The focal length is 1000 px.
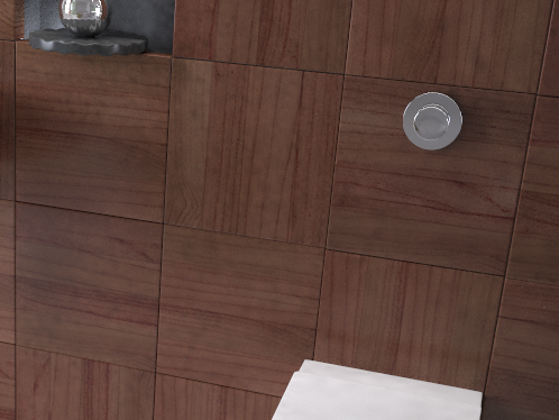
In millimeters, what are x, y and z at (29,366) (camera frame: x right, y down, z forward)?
(-528, 331, 2058)

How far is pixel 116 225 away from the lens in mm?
1927

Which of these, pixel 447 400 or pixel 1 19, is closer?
pixel 447 400

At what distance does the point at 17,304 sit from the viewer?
6.65 feet

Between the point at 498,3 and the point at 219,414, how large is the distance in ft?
3.06

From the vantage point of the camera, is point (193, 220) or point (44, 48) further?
point (193, 220)

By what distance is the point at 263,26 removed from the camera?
1.76m

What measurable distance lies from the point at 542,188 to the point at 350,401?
0.48 metres

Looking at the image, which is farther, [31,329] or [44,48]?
[31,329]

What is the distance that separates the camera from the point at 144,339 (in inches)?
77.9

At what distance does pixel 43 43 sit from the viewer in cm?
176

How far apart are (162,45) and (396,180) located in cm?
53

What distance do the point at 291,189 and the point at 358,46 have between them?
0.92 feet

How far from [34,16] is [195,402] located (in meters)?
0.84

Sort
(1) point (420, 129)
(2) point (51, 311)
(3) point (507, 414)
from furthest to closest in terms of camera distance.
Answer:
(2) point (51, 311) → (3) point (507, 414) → (1) point (420, 129)

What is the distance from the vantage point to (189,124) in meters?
1.84

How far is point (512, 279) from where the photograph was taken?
1.77 meters

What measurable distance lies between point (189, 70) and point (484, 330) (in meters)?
0.71

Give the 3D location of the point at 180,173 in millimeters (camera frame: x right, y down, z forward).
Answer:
(-187, -69, 1869)

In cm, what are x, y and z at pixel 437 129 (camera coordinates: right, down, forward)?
(26, -13, 170)

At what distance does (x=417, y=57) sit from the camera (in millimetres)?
1716

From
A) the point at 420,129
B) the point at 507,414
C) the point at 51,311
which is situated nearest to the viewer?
the point at 420,129

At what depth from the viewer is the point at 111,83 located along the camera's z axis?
6.08 feet
